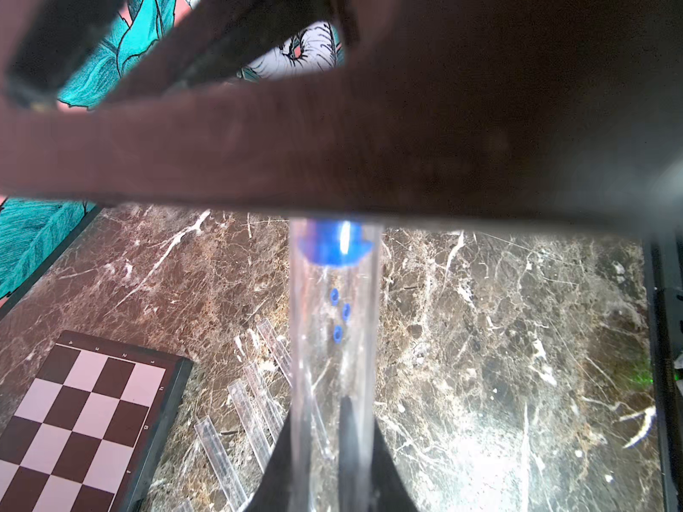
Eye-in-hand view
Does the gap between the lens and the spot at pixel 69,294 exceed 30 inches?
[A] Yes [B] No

B

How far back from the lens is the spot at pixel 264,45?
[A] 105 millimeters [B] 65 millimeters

B

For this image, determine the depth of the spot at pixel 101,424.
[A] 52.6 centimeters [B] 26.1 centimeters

B

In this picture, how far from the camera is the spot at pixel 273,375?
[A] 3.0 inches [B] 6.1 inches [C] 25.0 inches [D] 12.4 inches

D

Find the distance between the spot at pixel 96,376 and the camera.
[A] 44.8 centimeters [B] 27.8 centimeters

B

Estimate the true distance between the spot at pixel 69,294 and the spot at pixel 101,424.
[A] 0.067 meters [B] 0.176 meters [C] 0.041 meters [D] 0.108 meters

B

